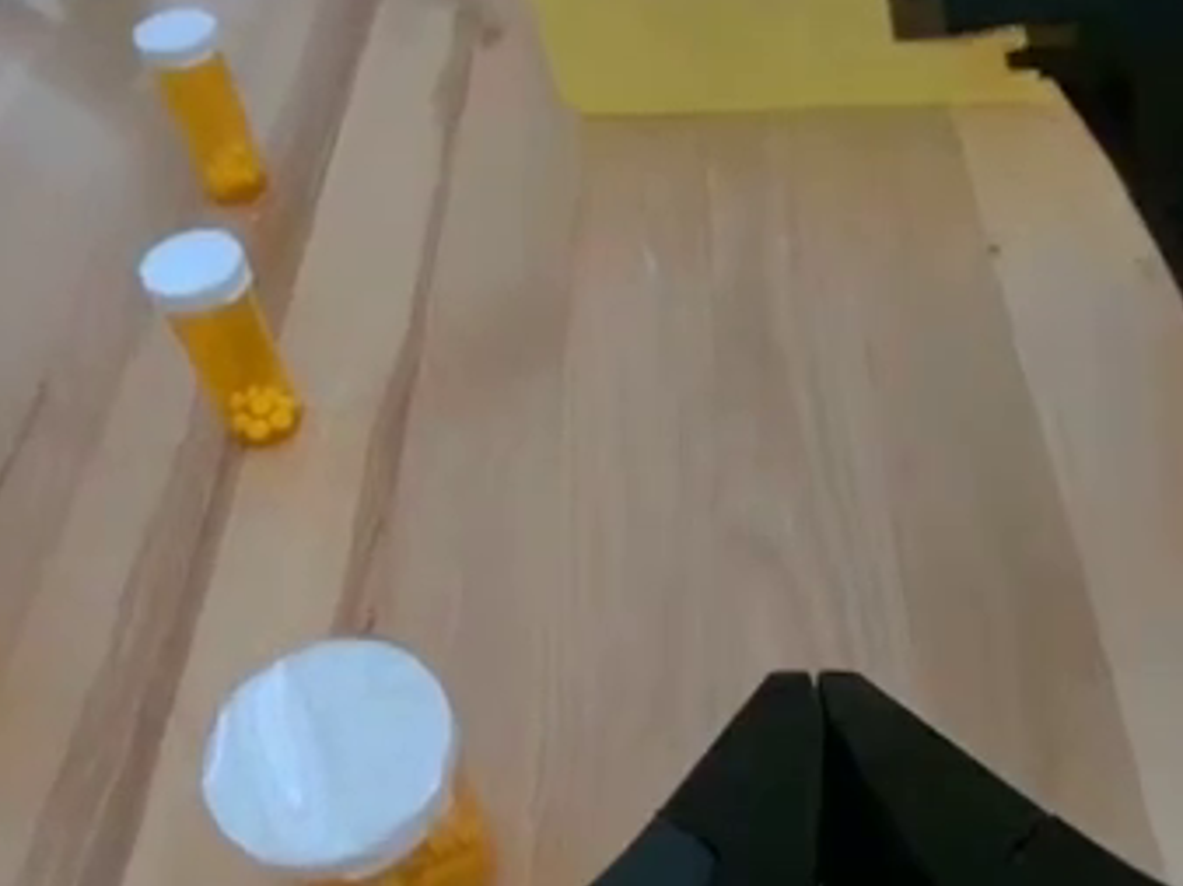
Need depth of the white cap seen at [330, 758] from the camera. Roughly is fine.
about 20 cm

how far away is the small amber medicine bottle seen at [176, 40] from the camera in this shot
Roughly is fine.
about 36 cm

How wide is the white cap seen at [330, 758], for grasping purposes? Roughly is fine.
about 4 cm

